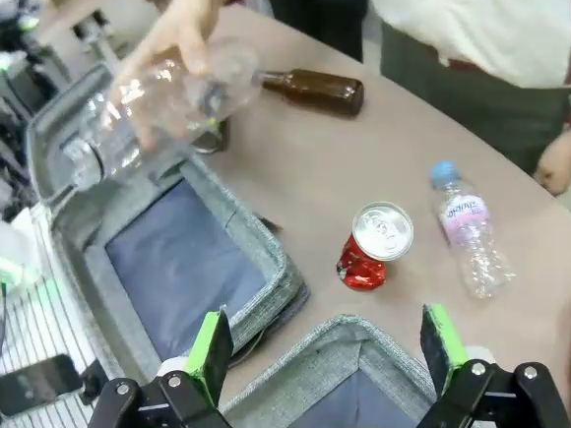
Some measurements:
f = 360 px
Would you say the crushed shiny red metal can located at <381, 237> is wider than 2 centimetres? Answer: yes
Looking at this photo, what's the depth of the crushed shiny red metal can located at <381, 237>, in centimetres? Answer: about 29.2 centimetres
